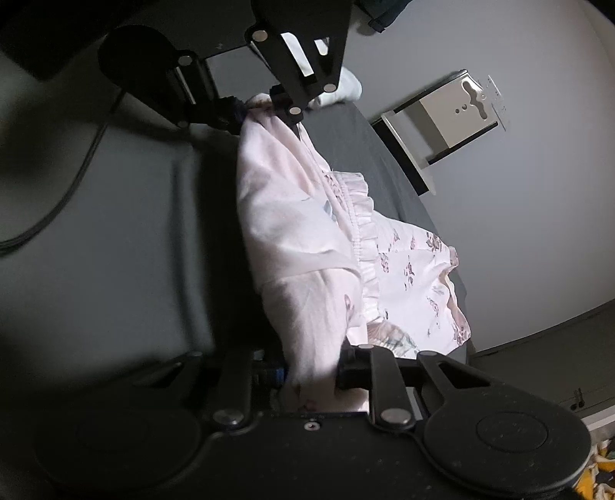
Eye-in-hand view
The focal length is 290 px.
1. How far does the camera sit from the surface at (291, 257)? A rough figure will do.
12cm
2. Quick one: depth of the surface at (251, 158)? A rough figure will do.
13cm
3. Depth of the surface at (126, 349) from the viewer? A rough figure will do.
10cm
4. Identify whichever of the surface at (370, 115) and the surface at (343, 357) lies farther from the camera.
The surface at (370, 115)
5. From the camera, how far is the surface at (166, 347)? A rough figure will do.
12cm
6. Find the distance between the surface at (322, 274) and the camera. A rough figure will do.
12cm
